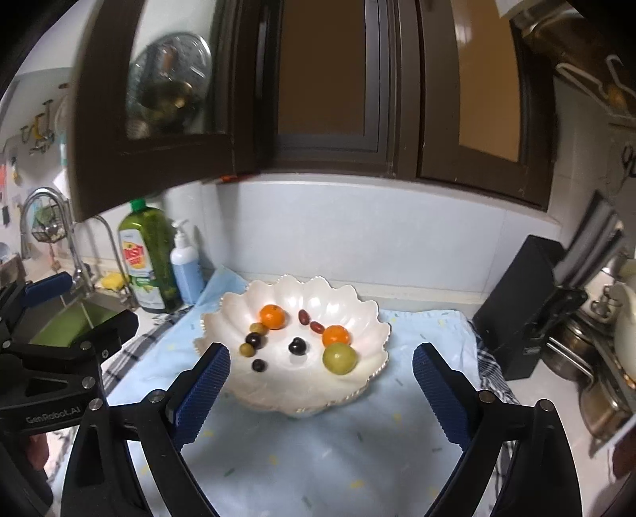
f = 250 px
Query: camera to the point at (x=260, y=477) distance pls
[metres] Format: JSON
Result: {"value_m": 0.197}
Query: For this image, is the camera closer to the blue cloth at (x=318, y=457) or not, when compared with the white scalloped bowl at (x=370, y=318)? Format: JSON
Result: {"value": true}
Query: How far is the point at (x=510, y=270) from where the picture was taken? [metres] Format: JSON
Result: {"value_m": 0.313}
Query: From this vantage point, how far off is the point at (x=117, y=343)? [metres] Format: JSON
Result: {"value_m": 0.098}
